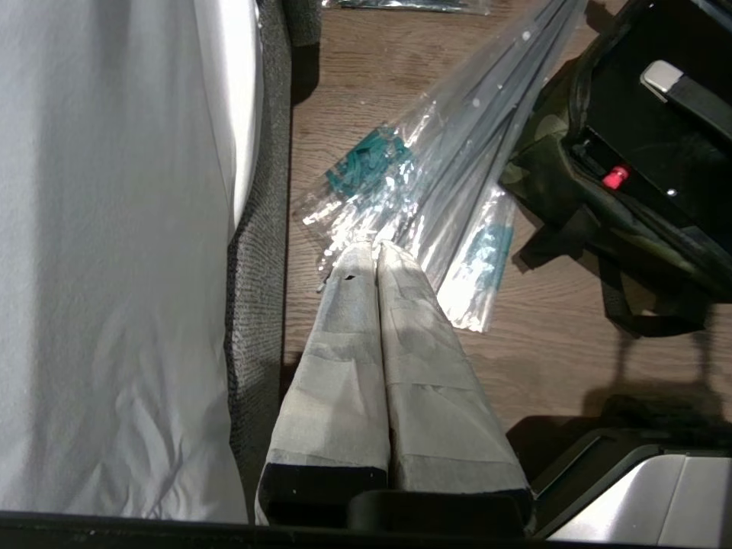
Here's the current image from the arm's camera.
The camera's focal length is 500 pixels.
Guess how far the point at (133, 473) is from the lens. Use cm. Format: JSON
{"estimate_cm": 16.2}

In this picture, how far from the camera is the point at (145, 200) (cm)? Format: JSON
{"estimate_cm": 17.1}

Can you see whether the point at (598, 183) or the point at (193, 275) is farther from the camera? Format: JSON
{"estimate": "point at (598, 183)"}

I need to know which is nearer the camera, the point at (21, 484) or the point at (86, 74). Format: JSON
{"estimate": "point at (21, 484)"}

